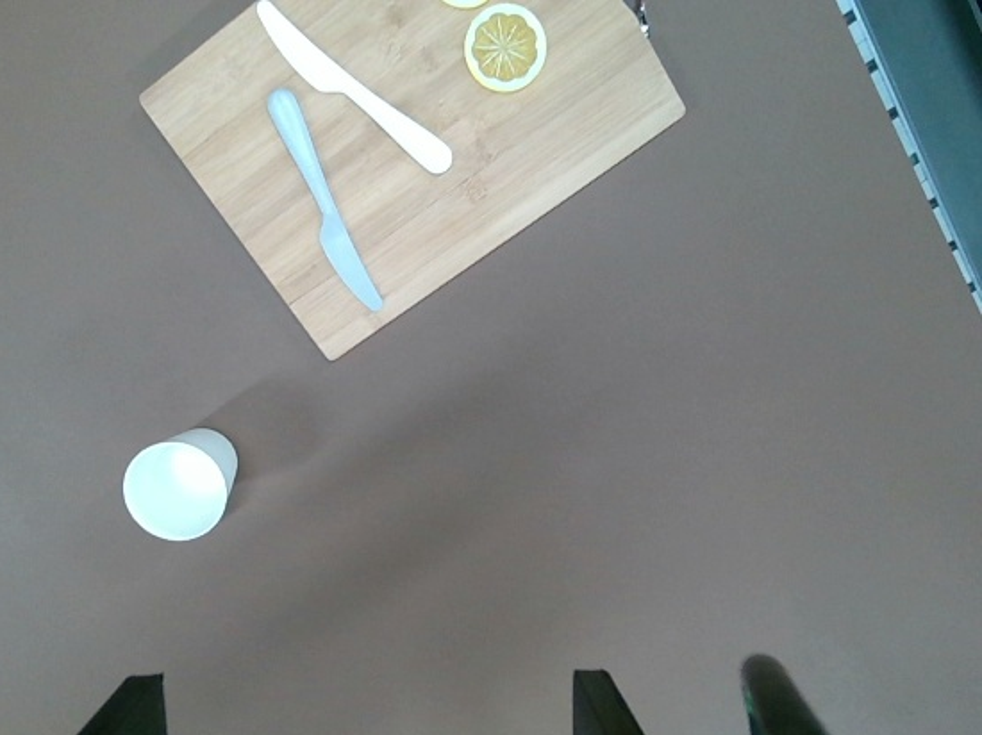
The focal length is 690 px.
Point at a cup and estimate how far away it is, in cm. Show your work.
Position in the image: (179, 480)
Endpoints: (165, 441), (203, 534)
Size in pixels = √((203 − 165)² + (534 − 441)²) = 100 px
Real size ≈ 7.4 cm
Distance from the camera = focal length × real size ÷ size in pixels = 690 × 7.4 ÷ 100 = 51.1 cm
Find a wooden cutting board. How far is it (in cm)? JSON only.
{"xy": [531, 147], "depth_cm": 51.4}
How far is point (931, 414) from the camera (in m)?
0.582
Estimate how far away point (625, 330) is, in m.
0.560
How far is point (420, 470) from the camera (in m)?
0.588
